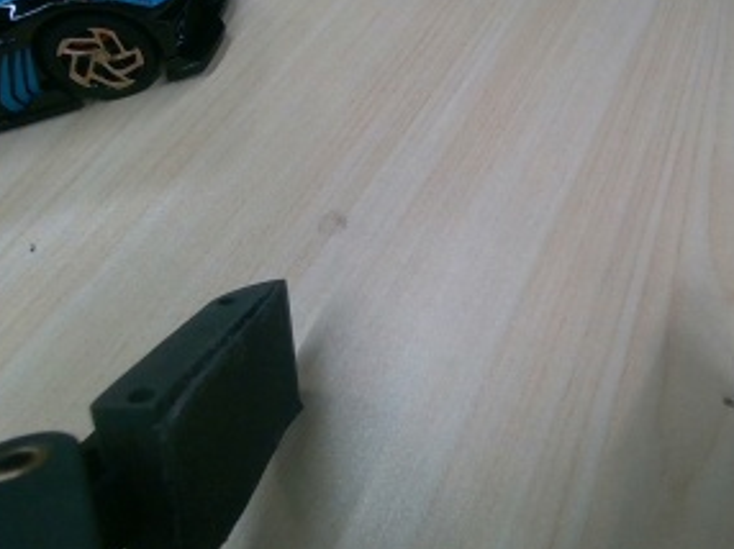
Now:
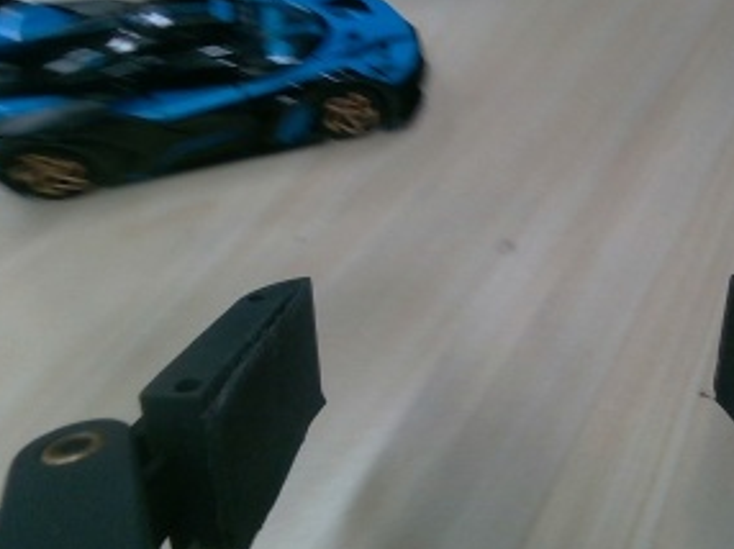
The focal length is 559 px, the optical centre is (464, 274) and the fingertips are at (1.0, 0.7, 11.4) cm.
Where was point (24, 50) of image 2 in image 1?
out of view
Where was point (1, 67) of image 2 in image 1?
out of view
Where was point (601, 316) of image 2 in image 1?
[471, 308]
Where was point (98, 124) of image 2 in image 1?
out of view
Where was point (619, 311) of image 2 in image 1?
[497, 297]
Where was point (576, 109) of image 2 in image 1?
[436, 20]
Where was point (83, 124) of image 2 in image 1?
out of view
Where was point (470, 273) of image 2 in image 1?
[282, 268]
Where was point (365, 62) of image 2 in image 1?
out of view
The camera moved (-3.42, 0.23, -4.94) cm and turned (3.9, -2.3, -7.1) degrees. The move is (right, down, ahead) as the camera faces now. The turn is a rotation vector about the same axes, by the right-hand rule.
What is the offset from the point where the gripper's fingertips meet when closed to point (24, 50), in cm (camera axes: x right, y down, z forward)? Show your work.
Same point in image 1: out of view, so can't triangulate
Depth by eye ≈ 16.3 cm
Right of the camera ≈ -13.0 cm
Down from the camera ≈ -6.6 cm
From the fingertips = (right, down, depth) − fingertips = (-13.0, -6.6, 16.3) − (1.0, 0.7, 11.4) = (-14.0, -7.3, 4.9) cm
Between the fingers? no
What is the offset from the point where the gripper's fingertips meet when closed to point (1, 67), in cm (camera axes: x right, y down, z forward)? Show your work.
Same point in image 1: out of view, so can't triangulate
Depth by eye ≈ 15.9 cm
Right of the camera ≈ -13.3 cm
Down from the camera ≈ -6.0 cm
From the fingertips = (right, down, depth) − fingertips = (-13.3, -6.0, 15.9) − (1.0, 0.7, 11.4) = (-14.3, -6.7, 4.5) cm
Between the fingers? no
